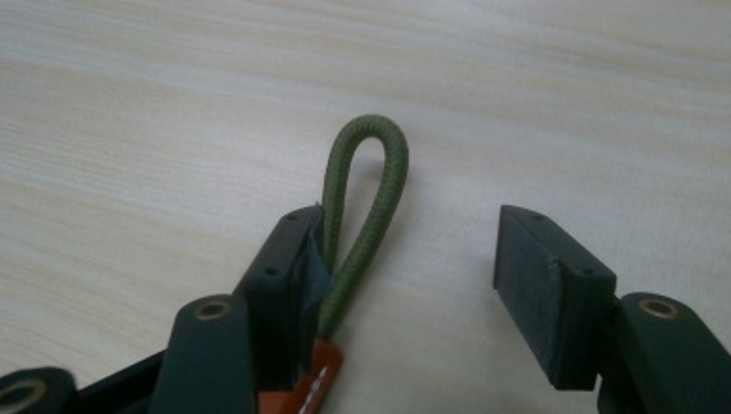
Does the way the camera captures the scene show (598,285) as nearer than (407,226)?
Yes

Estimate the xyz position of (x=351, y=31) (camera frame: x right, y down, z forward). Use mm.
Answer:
(-5, -70, 163)

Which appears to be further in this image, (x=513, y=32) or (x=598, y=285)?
(x=513, y=32)

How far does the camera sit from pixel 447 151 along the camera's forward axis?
14.2 centimetres

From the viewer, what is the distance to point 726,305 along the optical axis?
0.383 feet

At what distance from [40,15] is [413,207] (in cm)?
20.1

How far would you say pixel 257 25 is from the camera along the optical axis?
0.173 metres

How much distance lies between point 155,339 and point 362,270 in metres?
0.076

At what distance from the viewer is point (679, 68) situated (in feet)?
0.449

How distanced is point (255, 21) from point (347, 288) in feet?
0.393

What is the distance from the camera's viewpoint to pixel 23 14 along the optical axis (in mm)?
198

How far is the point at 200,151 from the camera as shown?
6.34 inches

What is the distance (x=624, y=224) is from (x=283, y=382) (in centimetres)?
11.4

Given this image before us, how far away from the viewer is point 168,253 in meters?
0.151

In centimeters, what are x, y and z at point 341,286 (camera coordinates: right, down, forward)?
(-0.8, 2.6, 13.4)

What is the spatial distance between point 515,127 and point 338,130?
2.48 inches

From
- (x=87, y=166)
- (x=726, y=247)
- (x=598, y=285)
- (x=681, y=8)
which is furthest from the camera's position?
(x=87, y=166)

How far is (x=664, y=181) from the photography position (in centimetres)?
12.9

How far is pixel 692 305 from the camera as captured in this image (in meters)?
0.118

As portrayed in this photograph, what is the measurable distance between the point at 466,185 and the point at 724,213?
0.261 ft

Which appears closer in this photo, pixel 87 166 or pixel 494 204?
pixel 494 204

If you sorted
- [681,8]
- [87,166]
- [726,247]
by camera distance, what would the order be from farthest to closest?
1. [87,166]
2. [681,8]
3. [726,247]

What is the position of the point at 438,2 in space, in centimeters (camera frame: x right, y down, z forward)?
(2.9, -8.1, 16.1)
